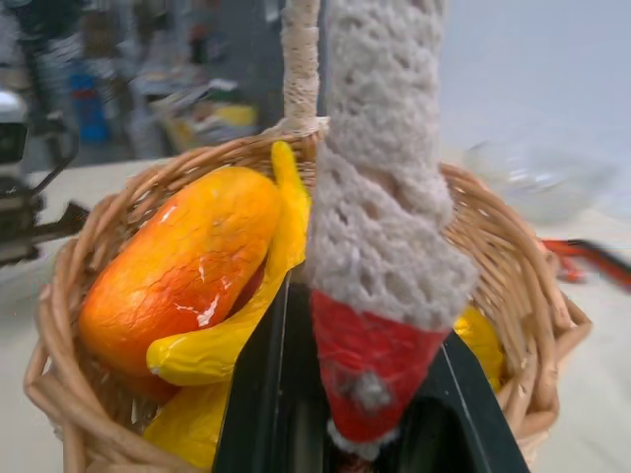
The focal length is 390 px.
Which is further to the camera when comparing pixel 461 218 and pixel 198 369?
pixel 461 218

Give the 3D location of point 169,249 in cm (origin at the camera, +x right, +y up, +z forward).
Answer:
(-5.3, -0.5, 14.5)

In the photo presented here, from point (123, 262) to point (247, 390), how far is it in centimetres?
10.4

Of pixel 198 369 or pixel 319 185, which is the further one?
pixel 198 369

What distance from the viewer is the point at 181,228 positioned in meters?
0.150

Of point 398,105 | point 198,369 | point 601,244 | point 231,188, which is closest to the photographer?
point 398,105

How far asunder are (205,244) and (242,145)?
97 mm

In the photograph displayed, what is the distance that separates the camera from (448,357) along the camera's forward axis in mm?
66

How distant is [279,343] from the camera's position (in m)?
0.065

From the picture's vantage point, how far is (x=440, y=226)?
0.184 ft

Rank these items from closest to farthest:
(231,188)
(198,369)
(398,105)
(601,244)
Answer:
(398,105) < (198,369) < (231,188) < (601,244)

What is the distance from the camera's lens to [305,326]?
2.66 inches

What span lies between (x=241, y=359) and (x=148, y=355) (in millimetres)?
71

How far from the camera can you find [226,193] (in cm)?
16.3

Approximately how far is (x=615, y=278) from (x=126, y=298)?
1.436 ft

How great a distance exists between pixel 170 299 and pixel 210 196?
0.151ft

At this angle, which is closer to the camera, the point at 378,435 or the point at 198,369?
the point at 378,435

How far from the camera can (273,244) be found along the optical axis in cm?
16.8

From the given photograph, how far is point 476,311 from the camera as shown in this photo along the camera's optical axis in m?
0.182

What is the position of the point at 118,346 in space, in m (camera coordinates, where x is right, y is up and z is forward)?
(-0.065, -0.037, 0.130)

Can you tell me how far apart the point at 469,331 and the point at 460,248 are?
0.170 ft

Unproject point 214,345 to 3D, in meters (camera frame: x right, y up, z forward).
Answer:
(-0.030, -0.035, 0.123)

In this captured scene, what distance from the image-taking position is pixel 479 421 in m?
0.058
